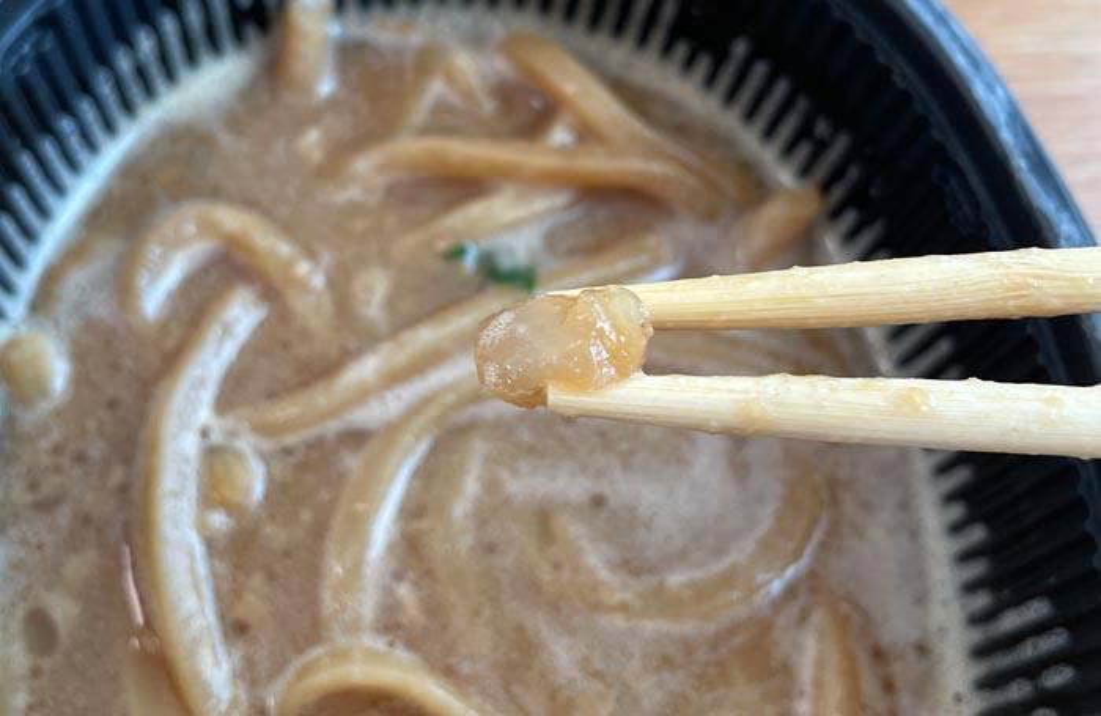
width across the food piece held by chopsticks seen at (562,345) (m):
0.01
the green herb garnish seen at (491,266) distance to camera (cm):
24
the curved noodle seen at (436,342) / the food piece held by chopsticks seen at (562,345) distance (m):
0.05
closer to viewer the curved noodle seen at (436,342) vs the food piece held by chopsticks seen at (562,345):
food piece held by chopsticks
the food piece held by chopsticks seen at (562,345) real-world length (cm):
2
